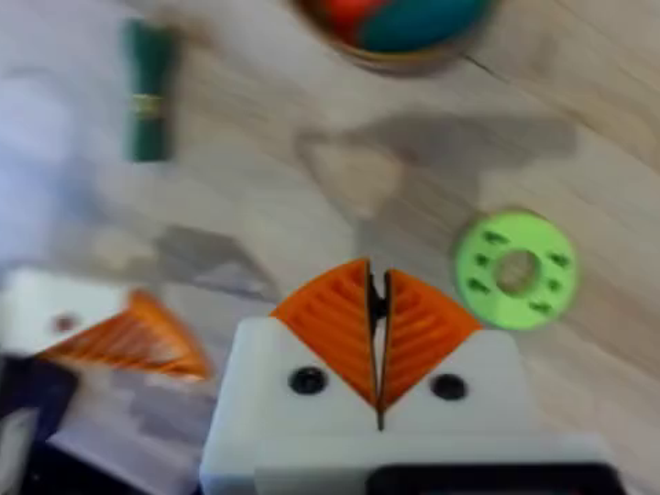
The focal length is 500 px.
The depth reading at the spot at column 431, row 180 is 38.5 cm.
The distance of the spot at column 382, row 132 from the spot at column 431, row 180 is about 5.2 cm.
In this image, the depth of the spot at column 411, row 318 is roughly 16.1 cm.
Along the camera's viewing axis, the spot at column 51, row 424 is 43.1 cm out.
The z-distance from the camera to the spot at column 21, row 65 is 39.3 cm.
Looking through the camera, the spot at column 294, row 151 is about 38.9 cm away.
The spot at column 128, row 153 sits 40.0 cm from the camera.
